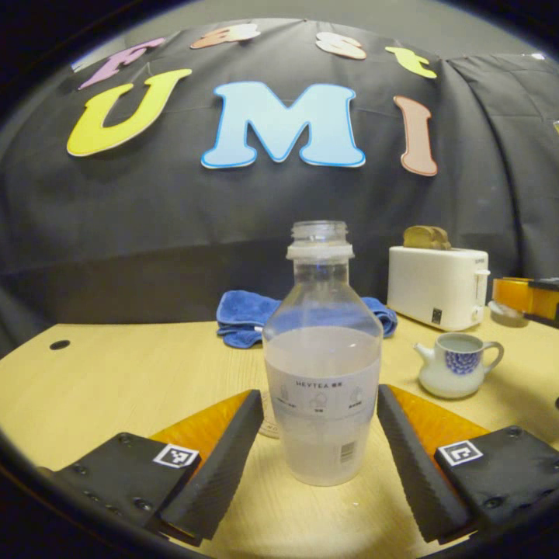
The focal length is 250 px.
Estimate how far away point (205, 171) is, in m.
0.446
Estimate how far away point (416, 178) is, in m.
0.567
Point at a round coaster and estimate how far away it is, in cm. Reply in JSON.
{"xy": [270, 429], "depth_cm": 20.5}
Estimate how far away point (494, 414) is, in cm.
18.4
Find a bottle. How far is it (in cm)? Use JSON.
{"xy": [321, 332], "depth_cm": 10.7}
